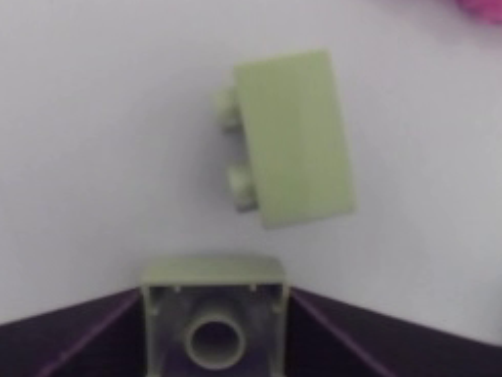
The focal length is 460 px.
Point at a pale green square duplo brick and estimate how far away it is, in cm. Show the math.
Position in the image: (281, 99)
Edges: (271, 60), (298, 222)
Size in pixels = √((298 − 271)² + (222 − 60)²) = 164 px
Physical size ≈ 3.0 cm
Distance = focal length × physical size / size in pixels = 460 × 3.0 / 164 = 8.4 cm
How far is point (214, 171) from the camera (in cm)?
11.7
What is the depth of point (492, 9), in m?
0.098
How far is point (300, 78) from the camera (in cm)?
8.3
